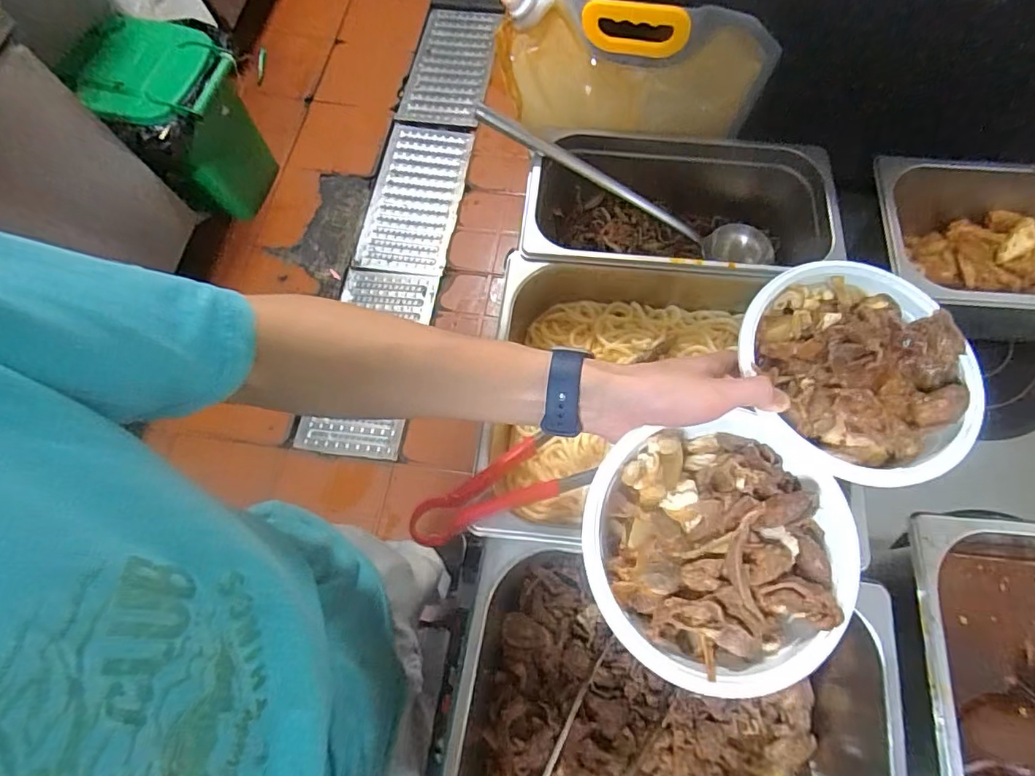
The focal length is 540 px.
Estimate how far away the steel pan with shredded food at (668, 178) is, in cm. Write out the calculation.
Opposite edges: (524, 194), (838, 206)
Real size ≈ 34.9 cm
Apparent size = √((838 − 524)² + (206 − 194)²) = 314 px
Depth = focal length × real size / apparent size = 540 × 34.9 / 314 = 60.0 cm
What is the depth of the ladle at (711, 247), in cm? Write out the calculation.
Opposite edges: (478, 122), (774, 256)
Real size ≈ 36.2 cm
Apparent size = √((774 − 478)² + (256 − 122)²) = 325 px
Depth = focal length × real size / apparent size = 540 × 36.2 / 325 = 60.1 cm
